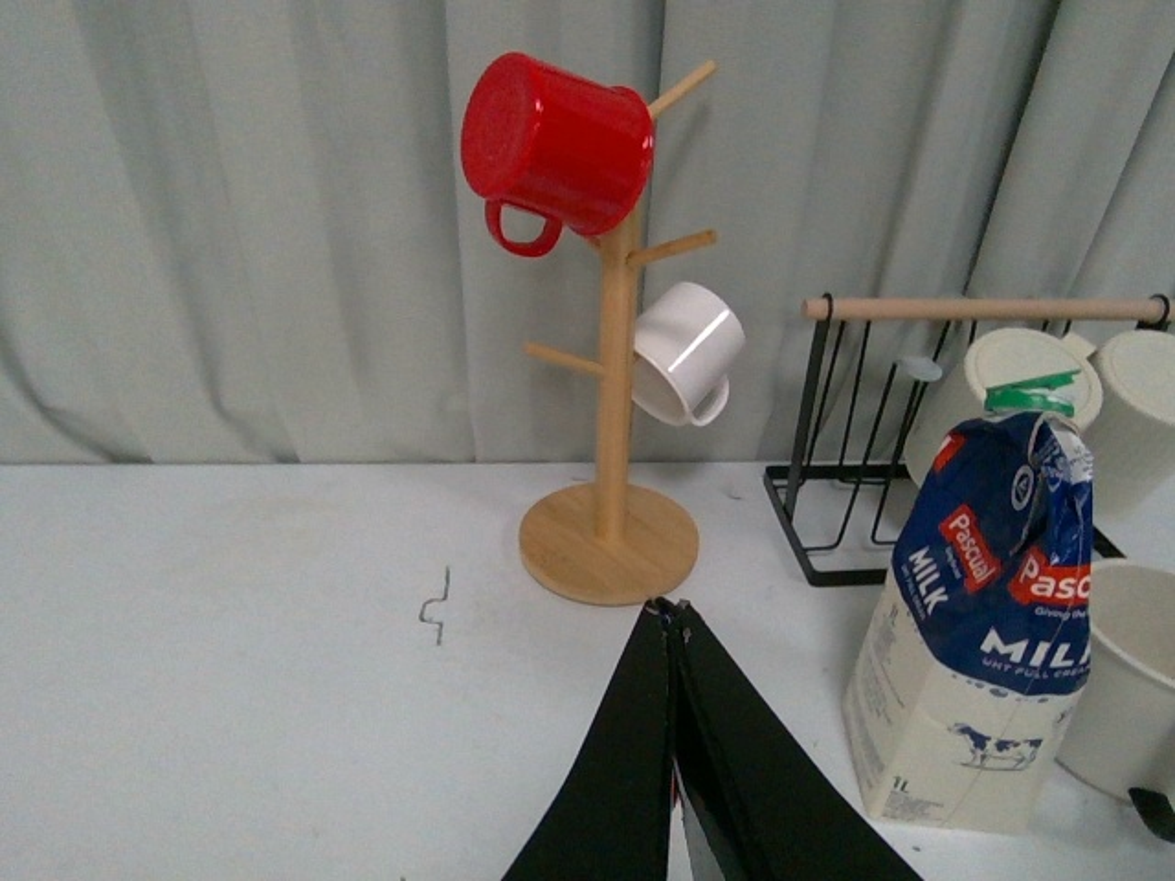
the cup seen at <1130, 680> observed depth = 33 centimeters
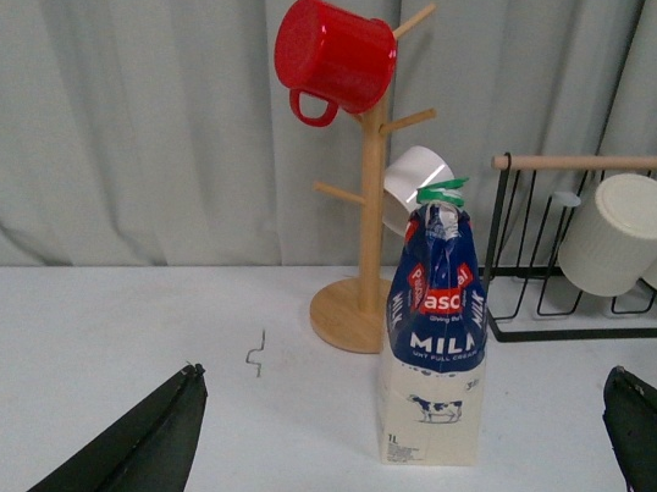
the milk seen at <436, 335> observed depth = 30 centimeters
